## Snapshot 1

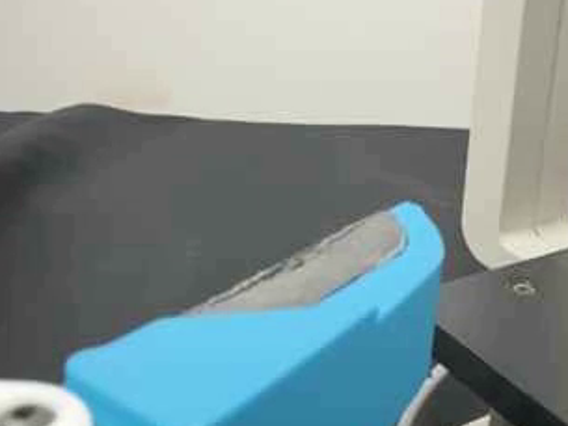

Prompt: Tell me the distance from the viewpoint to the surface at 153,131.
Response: 1.002 meters.

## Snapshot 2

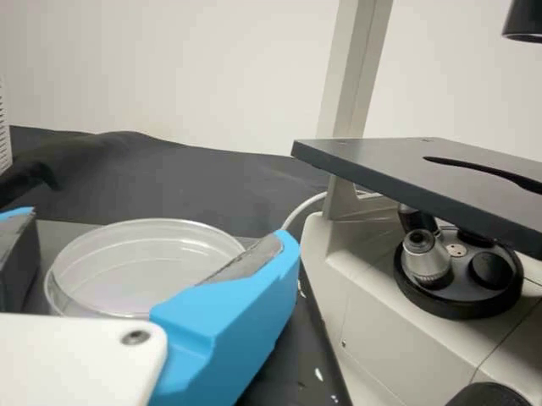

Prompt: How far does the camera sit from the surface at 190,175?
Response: 0.629 meters.

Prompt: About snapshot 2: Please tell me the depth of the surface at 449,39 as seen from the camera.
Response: 0.700 meters.

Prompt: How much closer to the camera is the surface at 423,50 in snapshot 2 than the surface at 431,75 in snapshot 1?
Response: 0.324 meters.

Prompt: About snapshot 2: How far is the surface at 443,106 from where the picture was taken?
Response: 0.746 meters.

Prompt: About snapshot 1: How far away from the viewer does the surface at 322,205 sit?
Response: 0.807 meters.

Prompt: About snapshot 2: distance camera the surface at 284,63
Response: 0.762 meters.

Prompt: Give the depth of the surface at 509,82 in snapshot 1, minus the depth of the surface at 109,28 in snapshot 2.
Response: -0.507 meters.

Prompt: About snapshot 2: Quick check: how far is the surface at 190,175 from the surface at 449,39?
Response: 0.543 meters.

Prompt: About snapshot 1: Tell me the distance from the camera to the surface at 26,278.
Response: 0.658 meters.

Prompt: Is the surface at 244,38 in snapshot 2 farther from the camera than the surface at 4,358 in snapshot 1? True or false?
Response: True.

